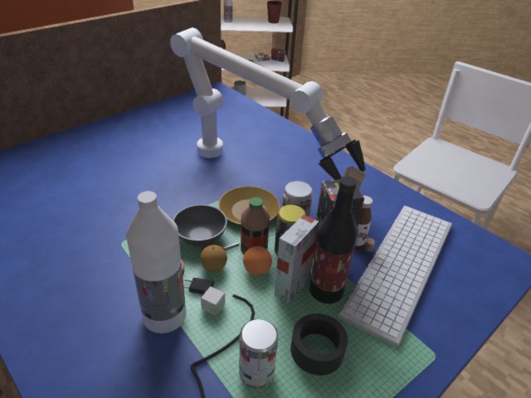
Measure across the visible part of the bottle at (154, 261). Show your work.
Real span ≈ 8.2 cm
Opposite edges: (132, 264), (180, 259)
Span in the image = sqrt((180 - 132)^2 + (264 - 259)^2) = 48 px
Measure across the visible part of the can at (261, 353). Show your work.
Real span ≈ 6.2 cm
Opposite edges: (239, 353), (275, 354)
Span in the image = sqrt((275 - 239)^2 + (354 - 353)^2) = 36 px
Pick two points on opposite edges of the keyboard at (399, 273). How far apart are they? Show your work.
Real span ≈ 13.0 cm
Opposite edges: (372, 259), (425, 286)
Span in the image = sqrt((425 - 372)^2 + (286 - 259)^2) = 59 px
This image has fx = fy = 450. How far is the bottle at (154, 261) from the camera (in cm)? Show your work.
Distance = focal length * real span / span in the image = 450 * 8.2 / 48 = 76.9 cm
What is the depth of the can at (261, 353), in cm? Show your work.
Distance = focal length * real span / span in the image = 450 * 6.2 / 36 = 77.5 cm
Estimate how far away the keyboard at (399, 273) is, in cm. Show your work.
Distance = focal length * real span / span in the image = 450 * 13.0 / 59 = 99.2 cm
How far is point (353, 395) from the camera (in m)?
0.809
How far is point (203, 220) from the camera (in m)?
1.142
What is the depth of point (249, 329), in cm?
76.5
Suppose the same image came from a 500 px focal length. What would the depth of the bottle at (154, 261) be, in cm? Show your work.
Distance = focal length * real span / span in the image = 500 * 8.2 / 48 = 85.4 cm
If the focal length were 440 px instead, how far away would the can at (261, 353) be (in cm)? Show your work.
Distance = focal length * real span / span in the image = 440 * 6.2 / 36 = 75.8 cm
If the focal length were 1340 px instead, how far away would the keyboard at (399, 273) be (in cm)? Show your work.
Distance = focal length * real span / span in the image = 1340 * 13.0 / 59 = 295.3 cm
